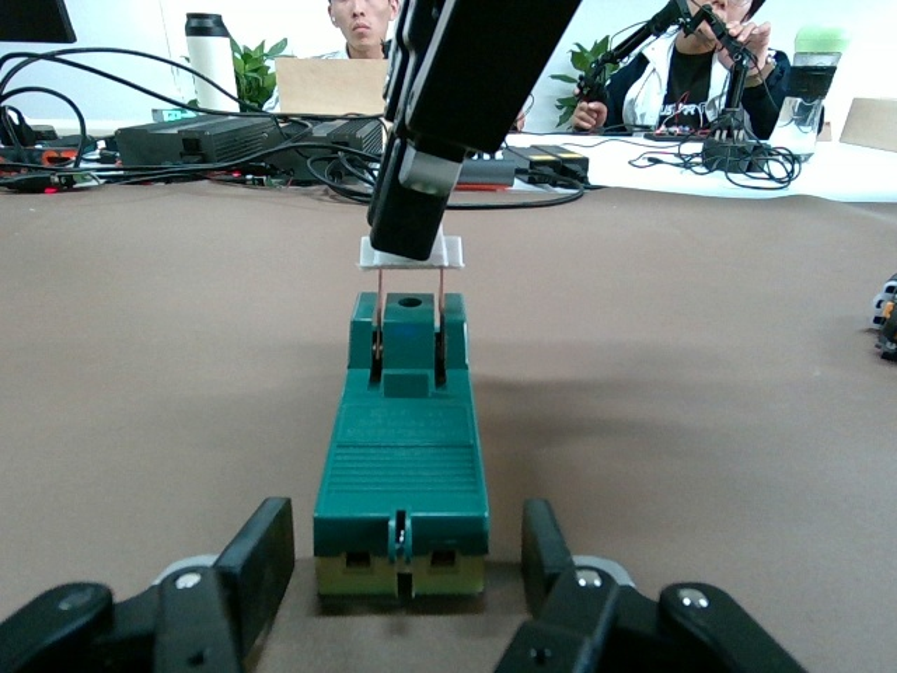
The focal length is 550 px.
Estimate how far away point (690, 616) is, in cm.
9.9
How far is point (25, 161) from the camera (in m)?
0.645
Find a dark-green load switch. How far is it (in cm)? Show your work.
Position in the image: (402, 464)
Endpoints: (328, 447), (481, 447)
Size in the image = 481 - 328 = 153 px
Physical size ≈ 4.3 cm
Distance = focal length · physical size / size in the image = 550 · 4.3 / 153 = 15.5 cm
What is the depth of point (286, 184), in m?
0.623
